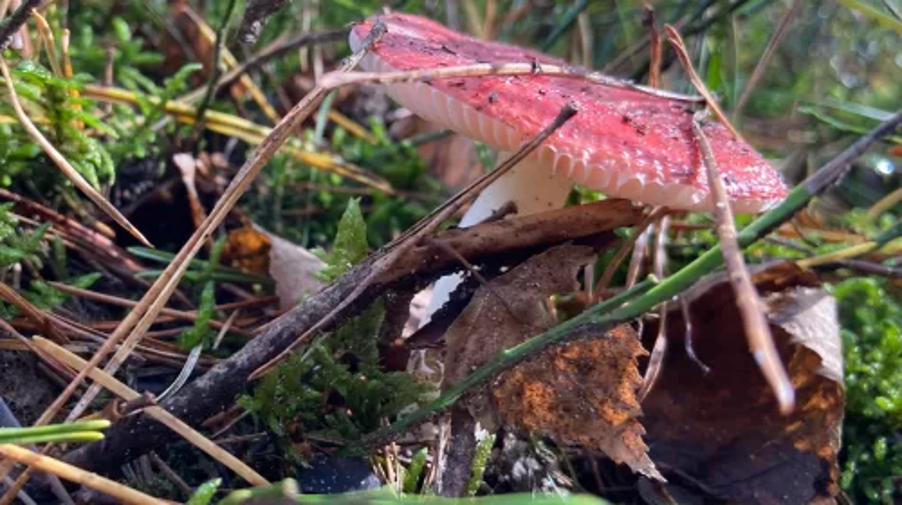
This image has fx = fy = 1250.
Say the depth of the red mushroom cap at pixel (589, 141). No need to be exact.
Answer: Approximately 16 centimeters.
What's the span of the twig at pixel (338, 293) along its longest direction? No need to be exact.
Answer: Probably 8 centimeters.
Which is the more distant of the white mushroom stem at pixel (502, 192) and the twig at pixel (338, 293)?
Answer: I think the white mushroom stem.
Give an estimate of the overall length of the red mushroom cap at pixel (589, 141). No need to be exact.
Answer: 6 centimeters or so.
what depth is the small stick at pixel (423, 229) at
No need to be exact.
Answer: Depth: 17 centimeters.
